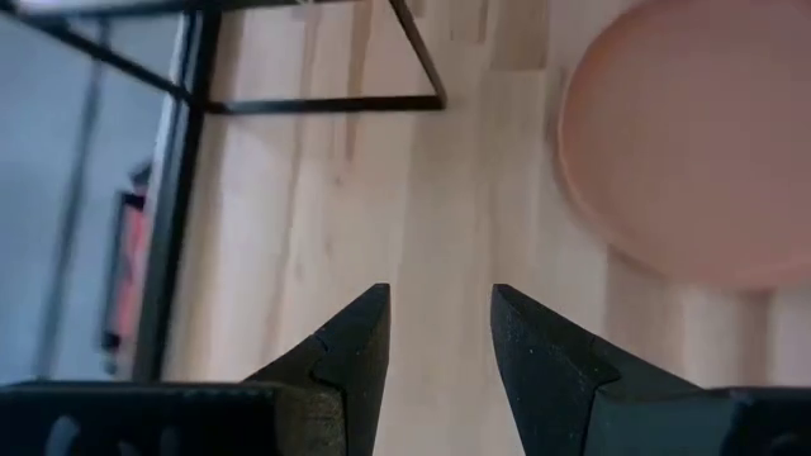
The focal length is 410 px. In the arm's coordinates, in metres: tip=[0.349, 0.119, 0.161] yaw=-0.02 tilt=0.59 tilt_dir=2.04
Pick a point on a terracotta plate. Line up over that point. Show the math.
Terracotta plate: pixel (686, 118)
Going straight down, the gripper lands at: (501, 301)
Offset right in the picture: about 0.119 m
Offset up in the picture: about 0.113 m
Picture right, in the arm's axes = (cos(yaw), sin(yaw)) = (cos(-0.02), sin(-0.02)) = (1.000, -0.020)
Picture up, in the arm's axes = (-sin(yaw), cos(yaw)) = (0.020, 1.000)
Move = offset right * picture right + offset up * picture up = 0.119 * (1.000, -0.020) + 0.113 * (0.020, 1.000) = (0.121, 0.111) m
New position = tip + move = (0.349, 0.119) + (0.121, 0.111) = (0.470, 0.230) m
Distance to move = sqrt(0.121^2 + 0.111^2) = 0.164 m
Lined up before moving (within 0.02 m)? 0.164 >= 0.02, so no
